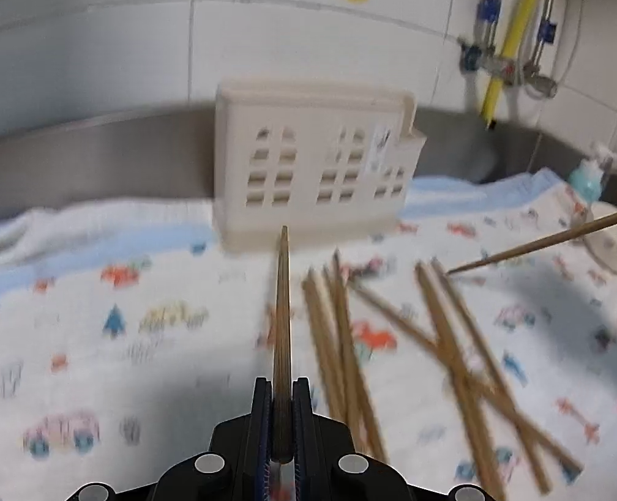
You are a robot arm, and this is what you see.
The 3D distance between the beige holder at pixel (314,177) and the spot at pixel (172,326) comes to 16.4cm.
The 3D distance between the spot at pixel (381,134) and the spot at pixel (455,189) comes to 27.7cm.
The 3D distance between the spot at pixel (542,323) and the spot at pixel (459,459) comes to 18.9cm.
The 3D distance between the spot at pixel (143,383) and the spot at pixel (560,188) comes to 62.8cm.
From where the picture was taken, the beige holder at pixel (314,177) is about 31.2cm away.
